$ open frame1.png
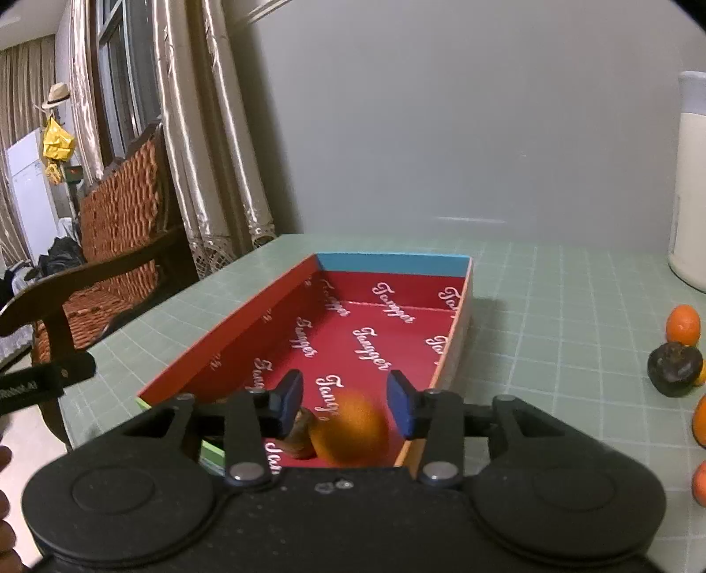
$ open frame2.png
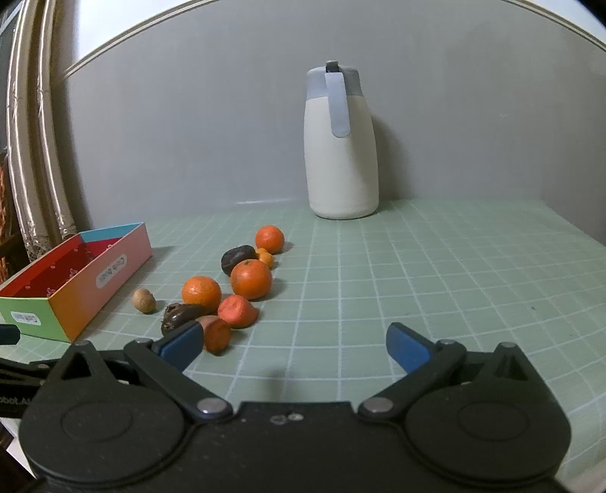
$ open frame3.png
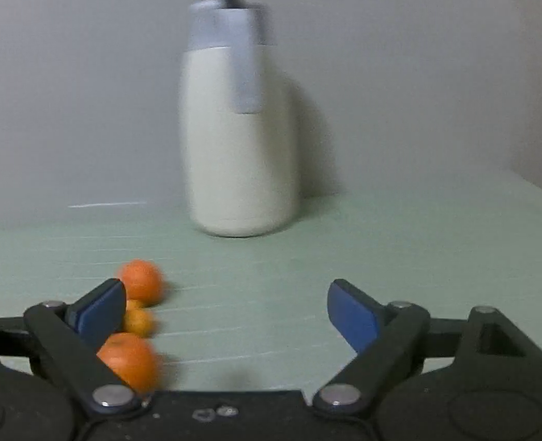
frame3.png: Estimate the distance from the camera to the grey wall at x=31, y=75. 45.9 centimeters.
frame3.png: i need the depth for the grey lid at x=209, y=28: 37.5 centimeters.
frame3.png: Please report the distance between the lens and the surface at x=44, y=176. 50.9 centimeters.
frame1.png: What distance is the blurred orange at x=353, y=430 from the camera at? 12.4 centimeters.
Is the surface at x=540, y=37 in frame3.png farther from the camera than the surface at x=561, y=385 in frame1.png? Yes.
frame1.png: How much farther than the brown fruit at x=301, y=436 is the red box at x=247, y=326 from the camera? 9.1 centimeters.
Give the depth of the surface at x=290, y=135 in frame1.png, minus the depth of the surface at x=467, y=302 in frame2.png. 41.6 centimeters.
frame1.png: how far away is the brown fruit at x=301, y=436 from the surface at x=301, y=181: 62.2 centimeters.
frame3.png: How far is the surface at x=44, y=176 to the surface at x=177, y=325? 38.0 centimeters.
